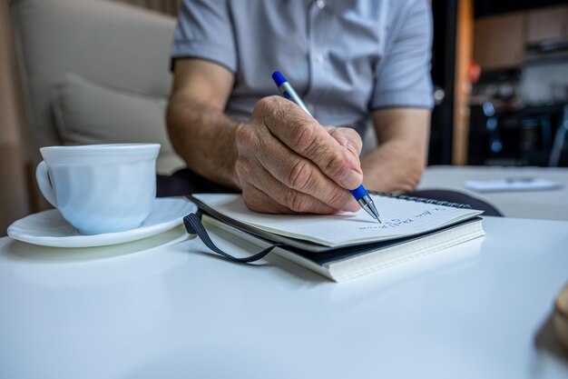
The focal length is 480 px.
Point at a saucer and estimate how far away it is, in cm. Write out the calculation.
Pixel: (70, 235)
Endpoints: (10, 235), (195, 210)
Apparent size = √((195 − 10)² + (235 − 210)²) = 187 px
True size ≈ 14.9 cm
Depth = focal length × true size / apparent size = 480 × 14.9 / 187 = 38.2 cm
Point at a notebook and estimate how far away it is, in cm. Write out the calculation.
Pixel: (342, 232)
Endpoints: (187, 226), (481, 234)
Apparent size = √((481 − 187)² + (234 − 226)²) = 294 px
True size ≈ 20.2 cm
Depth = focal length × true size / apparent size = 480 × 20.2 / 294 = 33.0 cm
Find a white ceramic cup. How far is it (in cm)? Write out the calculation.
Pixel: (100, 184)
Endpoints: (37, 180), (155, 187)
Apparent size = √((155 − 37)² + (187 − 180)²) = 118 px
True size ≈ 8.8 cm
Depth = focal length × true size / apparent size = 480 × 8.8 / 118 = 35.8 cm
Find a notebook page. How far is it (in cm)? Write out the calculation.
Pixel: (343, 224)
Endpoints: (196, 196), (479, 213)
Apparent size = √((479 − 196)² + (213 − 196)²) = 284 px
True size ≈ 20.5 cm
Depth = focal length × true size / apparent size = 480 × 20.5 / 284 = 34.6 cm
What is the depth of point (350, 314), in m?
0.249
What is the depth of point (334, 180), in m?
0.346
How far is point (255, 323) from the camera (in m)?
0.246
